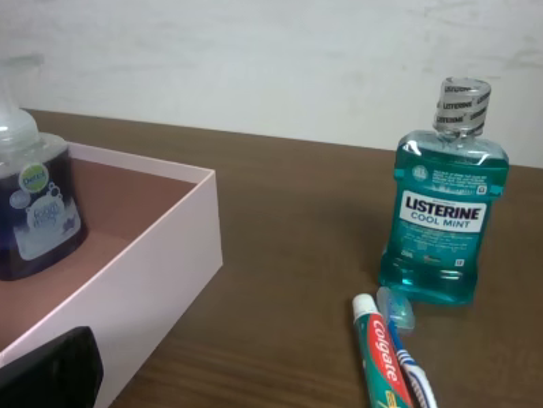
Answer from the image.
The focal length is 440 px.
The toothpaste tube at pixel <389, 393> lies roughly 19.5 cm from the fingertips.
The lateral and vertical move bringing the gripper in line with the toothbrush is 6.4 cm to the right and 15.1 cm down.
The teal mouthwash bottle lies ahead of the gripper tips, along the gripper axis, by 20.6 cm.
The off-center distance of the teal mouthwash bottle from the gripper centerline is 9.4 cm to the right.
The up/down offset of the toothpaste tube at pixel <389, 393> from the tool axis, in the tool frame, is 15.0 cm down.
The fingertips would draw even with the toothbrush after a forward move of 13.5 cm.
